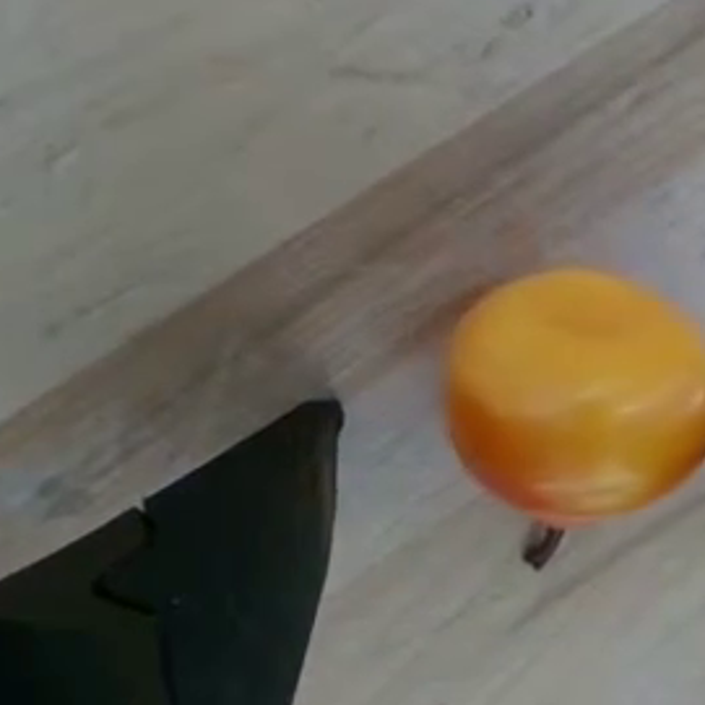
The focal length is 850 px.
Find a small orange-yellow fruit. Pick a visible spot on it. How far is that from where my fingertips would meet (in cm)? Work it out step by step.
Where the fingertips would meet: pixel (535, 426), depth ≈ 11.0 cm
Small orange-yellow fruit: pixel (581, 365), depth ≈ 9.4 cm
Forward = object depth - fingertip depth = 9.4 - 11.0 = -1.6 cm
Right of the fingertips ≈ 0.4 cm
Down from the fingertips ≈ -0.9 cm
Distance = √(forward² + right² + down²) = √((-1.6)² + 0.4² + (-0.9)²) = 1.9 cm
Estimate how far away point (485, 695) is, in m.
0.129
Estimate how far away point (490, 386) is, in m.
0.095
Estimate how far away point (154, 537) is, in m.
0.068
